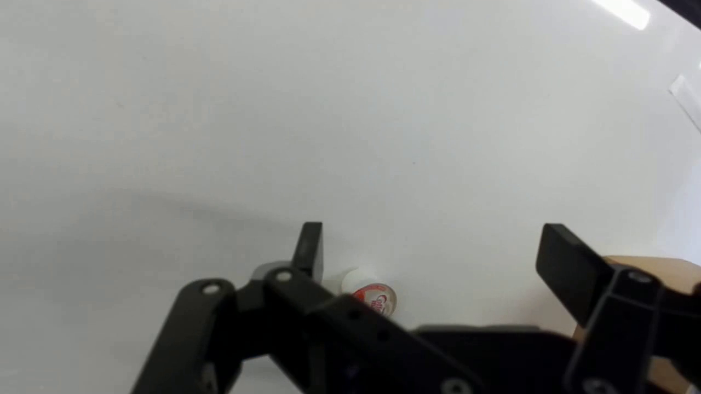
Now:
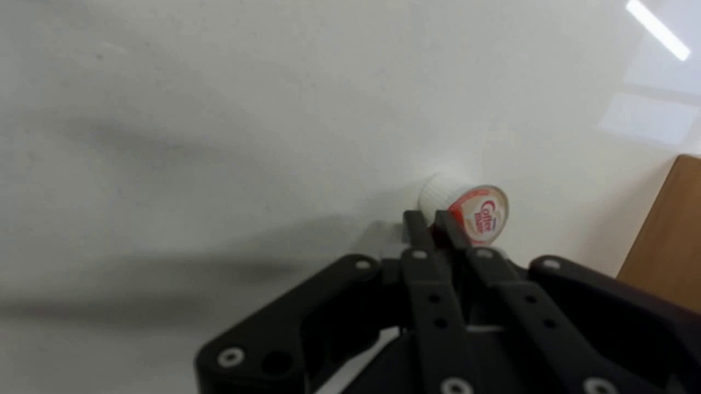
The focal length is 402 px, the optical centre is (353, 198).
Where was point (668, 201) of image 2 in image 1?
hidden
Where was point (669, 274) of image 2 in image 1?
hidden
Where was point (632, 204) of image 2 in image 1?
hidden
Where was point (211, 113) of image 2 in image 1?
[209, 245]
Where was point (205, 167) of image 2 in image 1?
[206, 273]
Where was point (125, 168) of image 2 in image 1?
[163, 275]
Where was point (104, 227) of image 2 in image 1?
[150, 306]
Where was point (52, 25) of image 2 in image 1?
[134, 211]
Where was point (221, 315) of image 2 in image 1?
hidden
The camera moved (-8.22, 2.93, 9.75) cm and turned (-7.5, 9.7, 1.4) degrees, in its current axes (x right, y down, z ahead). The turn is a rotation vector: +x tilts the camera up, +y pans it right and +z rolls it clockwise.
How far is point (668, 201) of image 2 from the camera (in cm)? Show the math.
Match in image 1: hidden, so can't triangulate
Depth ≈ 30.3 cm
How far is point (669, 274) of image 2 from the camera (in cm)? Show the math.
Match in image 1: hidden, so can't triangulate
Depth ≈ 30.2 cm
